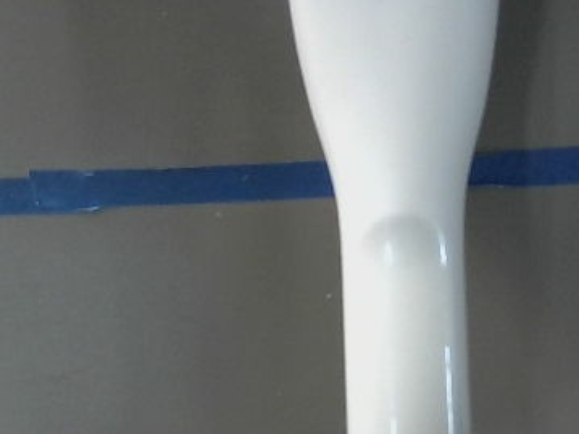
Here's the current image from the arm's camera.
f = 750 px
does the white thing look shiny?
yes, it has a glossy finish with bright reflections.
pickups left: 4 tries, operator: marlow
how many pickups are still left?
there are 4 tries left.
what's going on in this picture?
a smooth white handle-like object lies across a strip of blue tape on a dull grey-brown surface.
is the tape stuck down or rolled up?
it's stuck down flat on the surface.
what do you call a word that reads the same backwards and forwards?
it's called a palindrome.
What distance is the white brush handle at (399,162) from the camera at in centimeters? Number only.
12.6
